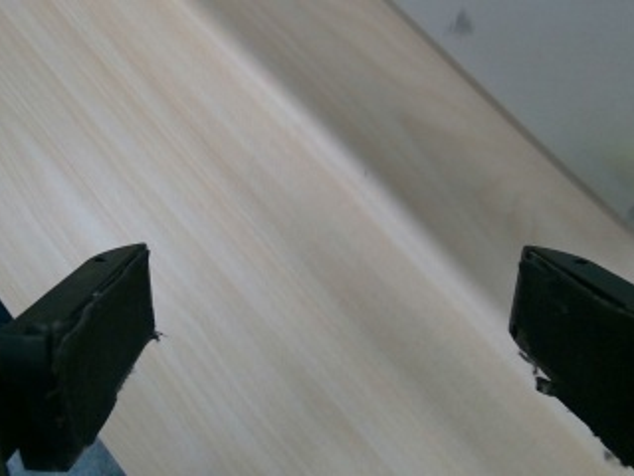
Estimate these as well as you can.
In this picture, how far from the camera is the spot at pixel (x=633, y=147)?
7 inches
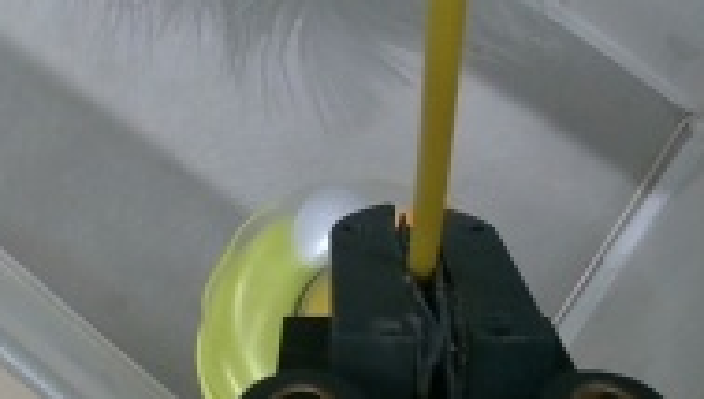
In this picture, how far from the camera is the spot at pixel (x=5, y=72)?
16 inches
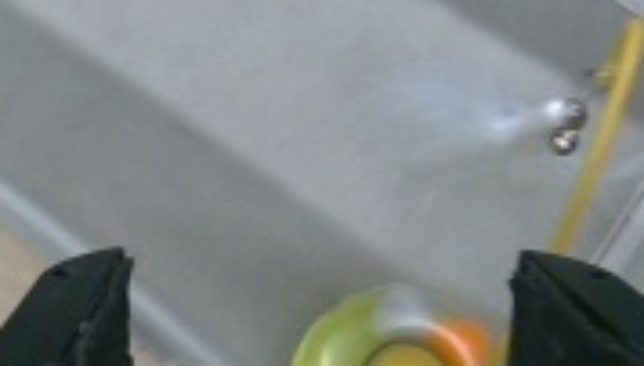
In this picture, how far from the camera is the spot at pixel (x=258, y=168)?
15 inches
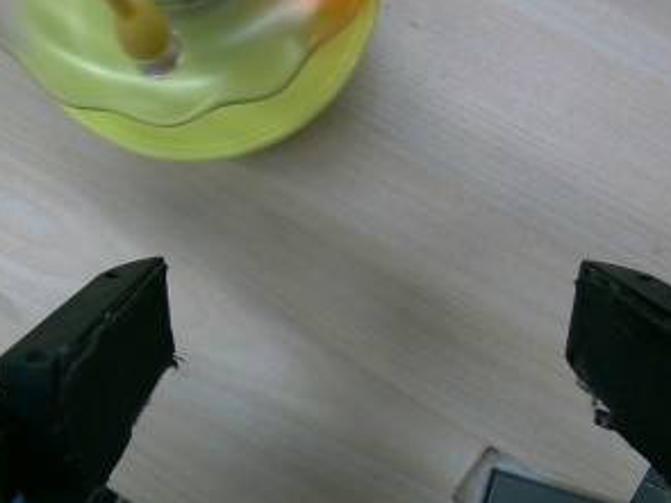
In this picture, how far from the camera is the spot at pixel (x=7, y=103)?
6 inches
